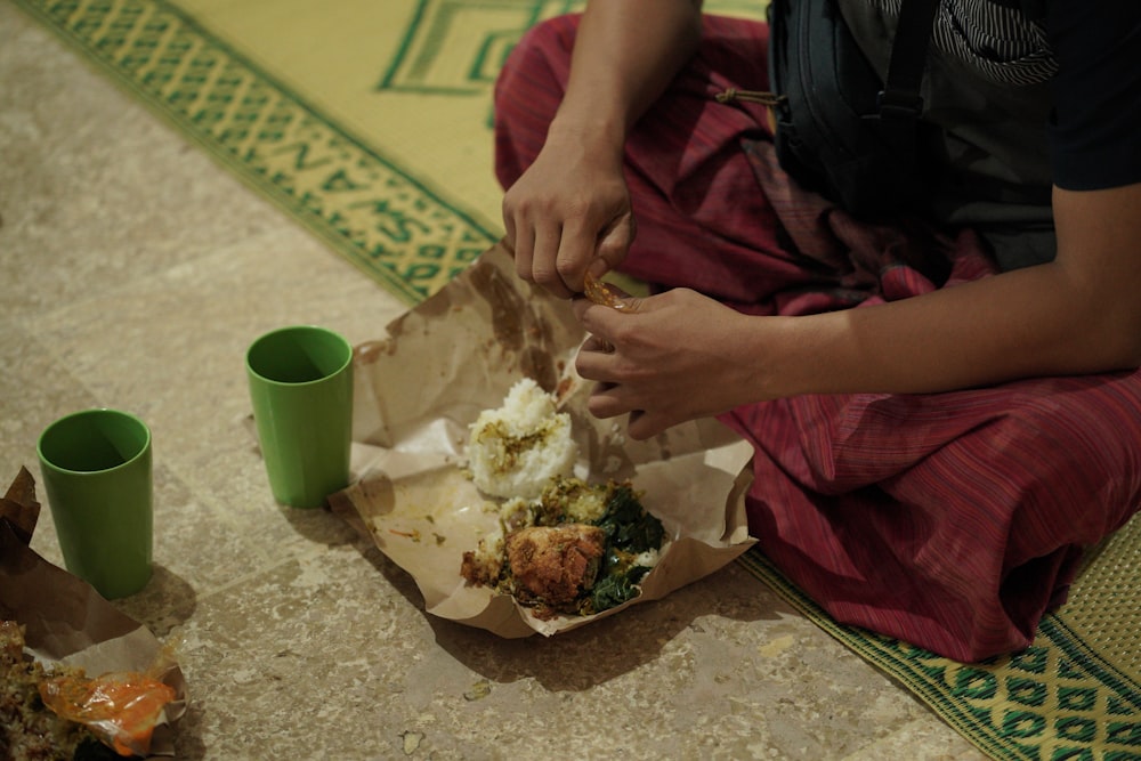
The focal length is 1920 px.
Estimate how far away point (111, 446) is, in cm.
117.2
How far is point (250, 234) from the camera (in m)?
1.55
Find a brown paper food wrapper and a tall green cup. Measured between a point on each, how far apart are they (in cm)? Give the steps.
Brown paper food wrapper: pixel (477, 379), depth ≈ 131.3 cm
Tall green cup: pixel (100, 496), depth ≈ 112.6 cm
Gap across the image ≈ 22.3 cm
Depth gap = 131.3 - 112.6 = 18.7 cm
Straight-line distance = sqrt(gap across the image^2 + depth gap^2) = sqrt(22.3^2 + 18.7^2) = 29.1 cm
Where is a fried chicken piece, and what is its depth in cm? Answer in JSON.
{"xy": [555, 561], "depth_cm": 114.6}
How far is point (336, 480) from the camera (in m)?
1.26
